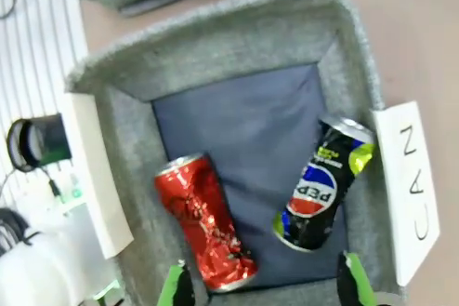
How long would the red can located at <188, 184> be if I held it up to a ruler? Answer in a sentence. I'd put the red can located at <188, 184> at 13.2 cm.
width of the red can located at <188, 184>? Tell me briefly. About 4.5 cm across.
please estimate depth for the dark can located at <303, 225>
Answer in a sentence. It's roughly 29.3 cm from the lens.
